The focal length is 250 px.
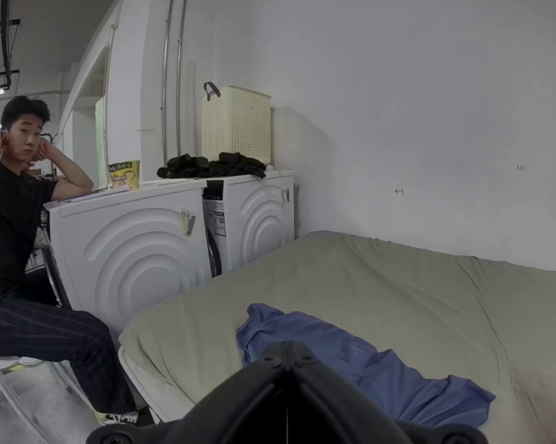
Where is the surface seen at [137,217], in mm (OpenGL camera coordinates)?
(-439, 18, -690)

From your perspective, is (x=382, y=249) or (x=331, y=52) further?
(x=331, y=52)

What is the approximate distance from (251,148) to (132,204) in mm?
869

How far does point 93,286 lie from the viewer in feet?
1.899

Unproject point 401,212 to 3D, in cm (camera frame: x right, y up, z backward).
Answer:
(66.0, 5.8, -121.7)

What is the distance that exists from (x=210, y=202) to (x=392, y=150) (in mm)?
956

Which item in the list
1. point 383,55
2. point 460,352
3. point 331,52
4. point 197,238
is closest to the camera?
point 460,352

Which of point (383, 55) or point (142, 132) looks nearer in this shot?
point (383, 55)

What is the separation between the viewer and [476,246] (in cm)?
98.9

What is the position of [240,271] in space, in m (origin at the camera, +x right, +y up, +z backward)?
(-0.138, -0.180, -0.882)

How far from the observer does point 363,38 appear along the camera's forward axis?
1.104m

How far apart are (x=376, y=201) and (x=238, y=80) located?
1.349m

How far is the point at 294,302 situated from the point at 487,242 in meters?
1.057

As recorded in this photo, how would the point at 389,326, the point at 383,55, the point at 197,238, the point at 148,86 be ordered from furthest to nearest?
1. the point at 148,86
2. the point at 383,55
3. the point at 197,238
4. the point at 389,326

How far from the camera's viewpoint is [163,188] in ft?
2.499

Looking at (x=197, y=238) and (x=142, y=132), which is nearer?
(x=197, y=238)

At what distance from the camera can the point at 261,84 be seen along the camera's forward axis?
1573 millimetres

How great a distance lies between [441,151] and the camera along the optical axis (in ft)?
3.377

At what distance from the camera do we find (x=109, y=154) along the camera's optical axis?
1.867 m

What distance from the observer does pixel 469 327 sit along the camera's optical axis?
1.552 ft

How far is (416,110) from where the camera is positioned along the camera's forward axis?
105.6 centimetres

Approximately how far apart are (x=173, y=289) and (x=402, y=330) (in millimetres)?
759

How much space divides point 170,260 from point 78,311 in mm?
367
